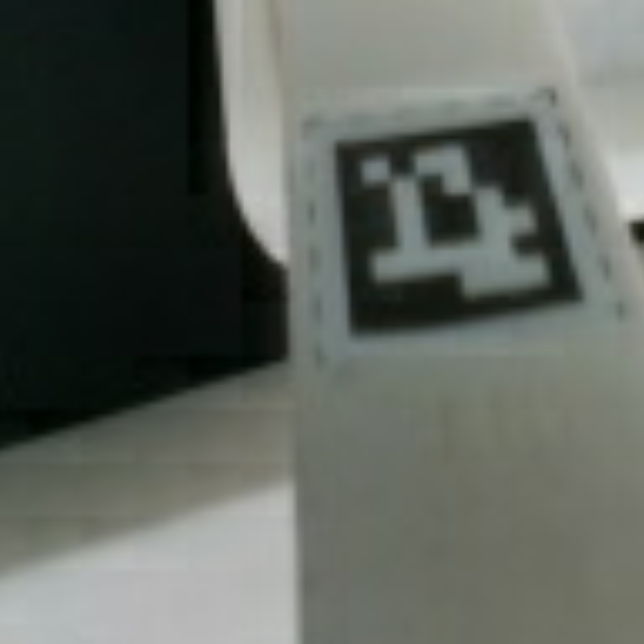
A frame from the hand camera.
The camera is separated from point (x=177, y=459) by 19.0 centimeters.
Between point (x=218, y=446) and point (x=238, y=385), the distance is 1.2 centimeters.
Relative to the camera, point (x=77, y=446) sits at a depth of 20.1 centimeters.
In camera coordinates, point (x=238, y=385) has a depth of 20.0 centimeters.
